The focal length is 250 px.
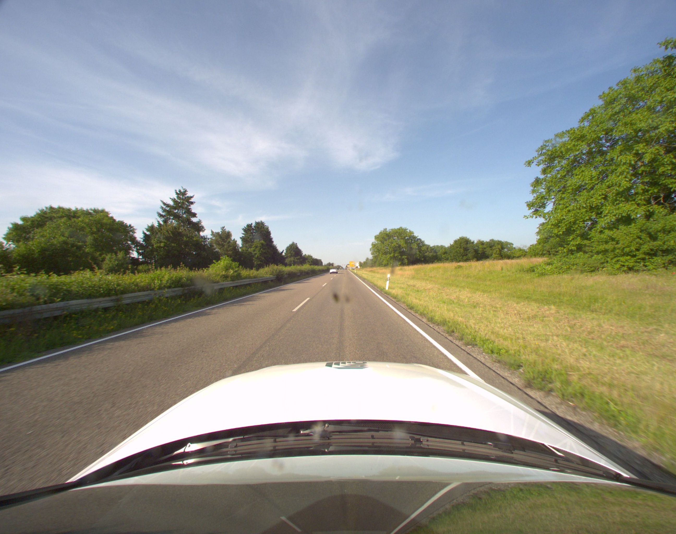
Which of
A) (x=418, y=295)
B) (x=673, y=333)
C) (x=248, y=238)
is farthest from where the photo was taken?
(x=248, y=238)

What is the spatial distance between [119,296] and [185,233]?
1600 inches

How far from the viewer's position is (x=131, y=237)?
3615 cm

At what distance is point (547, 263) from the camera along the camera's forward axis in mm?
15193

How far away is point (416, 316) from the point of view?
770cm

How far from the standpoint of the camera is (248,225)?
7828 centimetres

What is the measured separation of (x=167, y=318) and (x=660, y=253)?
20797 mm

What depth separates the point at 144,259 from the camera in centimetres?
3769

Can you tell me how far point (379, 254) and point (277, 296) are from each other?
4942 cm

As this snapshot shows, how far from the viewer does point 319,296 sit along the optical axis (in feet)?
44.5

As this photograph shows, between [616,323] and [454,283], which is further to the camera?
[454,283]

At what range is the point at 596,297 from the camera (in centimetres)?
814

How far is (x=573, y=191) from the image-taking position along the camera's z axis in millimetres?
15964

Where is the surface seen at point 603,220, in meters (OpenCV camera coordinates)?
(13.83, -2.37, 13.42)

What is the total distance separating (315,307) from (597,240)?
15.4 metres

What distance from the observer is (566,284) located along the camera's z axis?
1071cm

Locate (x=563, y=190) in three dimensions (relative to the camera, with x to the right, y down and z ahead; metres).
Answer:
(14.61, -4.86, 16.71)

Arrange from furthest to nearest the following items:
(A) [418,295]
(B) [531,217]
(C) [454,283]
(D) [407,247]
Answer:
1. (D) [407,247]
2. (B) [531,217]
3. (C) [454,283]
4. (A) [418,295]

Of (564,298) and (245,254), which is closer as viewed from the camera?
(564,298)

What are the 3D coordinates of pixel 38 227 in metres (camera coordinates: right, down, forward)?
(-38.77, -4.74, 32.26)

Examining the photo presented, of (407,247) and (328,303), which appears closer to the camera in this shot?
(328,303)

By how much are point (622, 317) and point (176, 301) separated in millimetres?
13447

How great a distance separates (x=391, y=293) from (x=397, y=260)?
1912 inches
